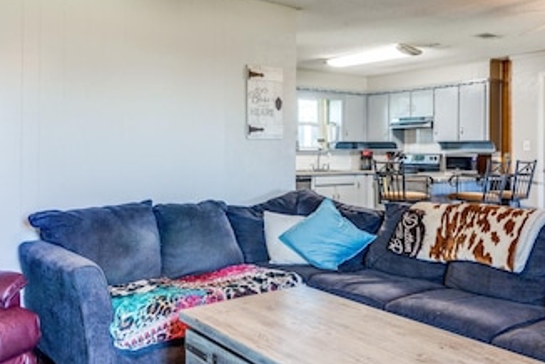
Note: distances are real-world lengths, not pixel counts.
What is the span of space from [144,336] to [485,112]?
5693 mm

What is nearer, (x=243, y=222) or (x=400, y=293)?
(x=400, y=293)

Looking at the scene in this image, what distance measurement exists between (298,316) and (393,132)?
20.7 feet

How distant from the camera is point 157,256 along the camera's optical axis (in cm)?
328

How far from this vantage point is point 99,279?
8.39ft

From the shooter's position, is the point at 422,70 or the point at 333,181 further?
the point at 422,70

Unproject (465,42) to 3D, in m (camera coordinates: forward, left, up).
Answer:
(5.99, -2.14, 1.56)

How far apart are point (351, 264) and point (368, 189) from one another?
3200 millimetres

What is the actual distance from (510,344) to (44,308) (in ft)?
7.47

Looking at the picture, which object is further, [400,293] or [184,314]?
[400,293]

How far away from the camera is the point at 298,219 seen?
12.2 feet

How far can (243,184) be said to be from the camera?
4307 millimetres

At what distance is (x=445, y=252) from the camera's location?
3120mm

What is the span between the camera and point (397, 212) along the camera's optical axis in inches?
139

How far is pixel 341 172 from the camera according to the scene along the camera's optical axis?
6.22m

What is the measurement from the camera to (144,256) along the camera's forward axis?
3.20m

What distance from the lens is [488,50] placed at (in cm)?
645

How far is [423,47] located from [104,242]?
4.57 metres

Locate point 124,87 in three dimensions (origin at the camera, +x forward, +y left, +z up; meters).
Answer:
(3.61, 1.01, 0.65)

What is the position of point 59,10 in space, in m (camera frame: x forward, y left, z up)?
(3.30, 1.34, 1.08)

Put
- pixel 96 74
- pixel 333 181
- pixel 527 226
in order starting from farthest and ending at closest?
1. pixel 333 181
2. pixel 96 74
3. pixel 527 226

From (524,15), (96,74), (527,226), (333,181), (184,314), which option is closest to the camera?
(184,314)

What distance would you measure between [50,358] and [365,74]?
6.49 meters
